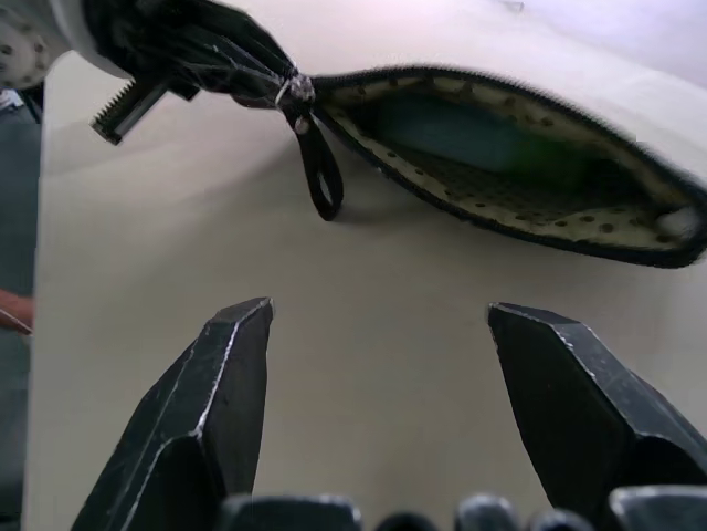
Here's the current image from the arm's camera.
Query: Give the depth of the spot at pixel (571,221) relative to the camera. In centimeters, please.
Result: 16.6 centimeters.
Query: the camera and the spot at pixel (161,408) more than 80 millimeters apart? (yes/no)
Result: No.
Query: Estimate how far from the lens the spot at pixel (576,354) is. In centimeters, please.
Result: 6.9 centimeters.
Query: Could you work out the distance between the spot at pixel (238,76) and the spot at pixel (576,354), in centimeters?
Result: 17.1 centimeters.
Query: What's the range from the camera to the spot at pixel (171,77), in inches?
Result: 7.6 inches.
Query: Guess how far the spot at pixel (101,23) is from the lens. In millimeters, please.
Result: 178 millimeters.
